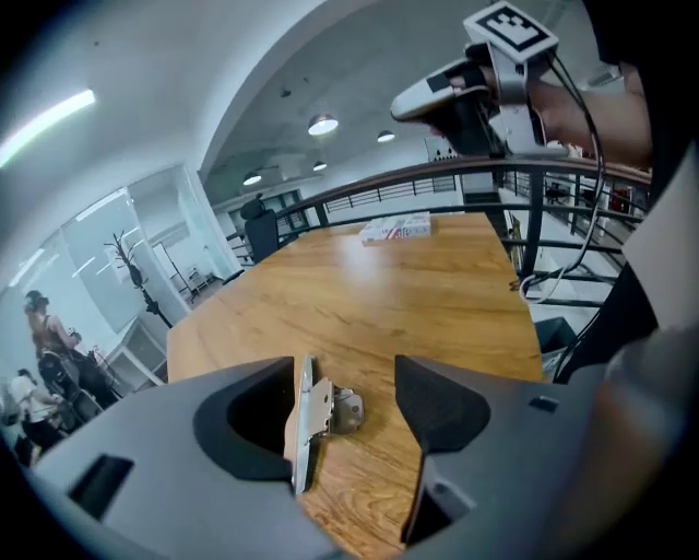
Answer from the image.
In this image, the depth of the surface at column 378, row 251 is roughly 0.53 m.
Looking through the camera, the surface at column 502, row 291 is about 0.23 m away.
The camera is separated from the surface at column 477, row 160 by 0.52 m.
